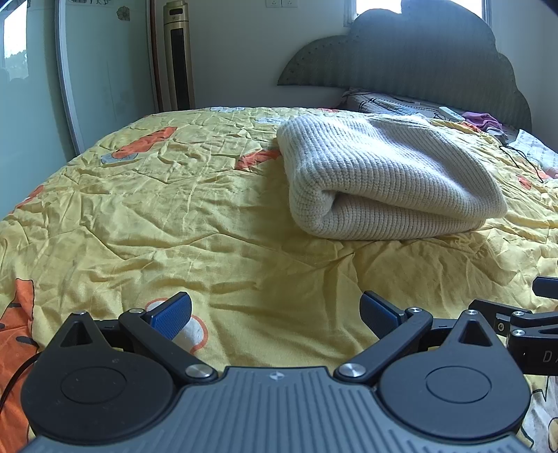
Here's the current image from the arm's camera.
How far back is the spot at (128, 240) relative to the spot at (250, 294), as seen by the camera? In millimetres, please. Answer in JSON. Answer: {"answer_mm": 42}
How far back is the spot at (60, 177) relative to the spot at (83, 296), as seen by the camera? In millimetres, please. Answer in JSON. Answer: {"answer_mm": 187}
How far back is the spot at (367, 55) relative to the spot at (318, 118), as seen by the camera? In millimetres, please. Answer in JSON. Answer: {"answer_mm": 910}
From the camera, how far is the spot at (328, 129)? In millimetres, please. Answer in JSON. Answer: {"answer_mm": 250}
What is the distance between the spot at (367, 55) and the spot at (83, 296), measured point to point? In millimetres, please. Answer in JSON. Answer: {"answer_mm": 1630}
distance from the spot at (250, 294) to the spot at (318, 118)? In millimetres, please. Answer in JSON. Answer: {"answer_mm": 211}
